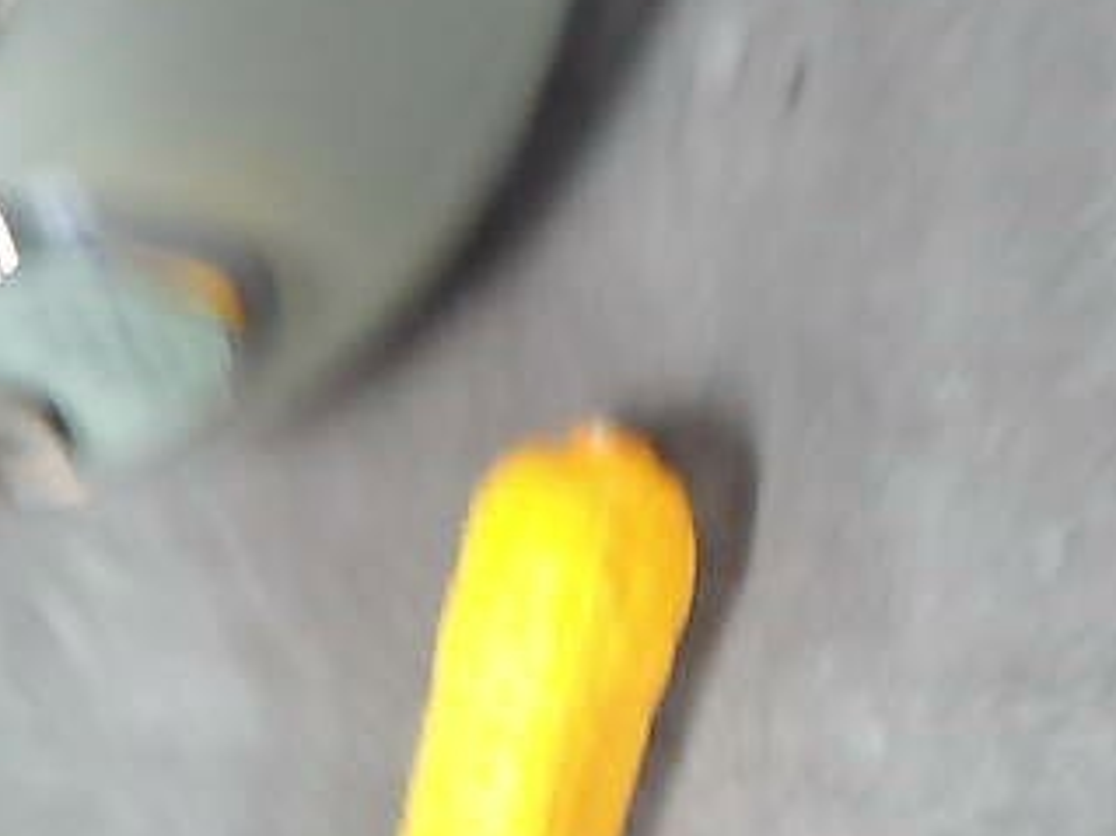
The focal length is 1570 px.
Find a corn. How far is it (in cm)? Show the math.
Pixel: (575, 571)
Opposite edges: (420, 739), (628, 799)
Size in the image = sqrt((628 - 420)^2 + (799 - 739)^2) = 216 px
Physical size: about 4.2 cm
Depth = focal length * physical size / size in the image = 1570 * 4.2 / 216 = 30.5 cm
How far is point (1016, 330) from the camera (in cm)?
28.2
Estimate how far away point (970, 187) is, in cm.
28.9
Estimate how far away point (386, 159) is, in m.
0.292
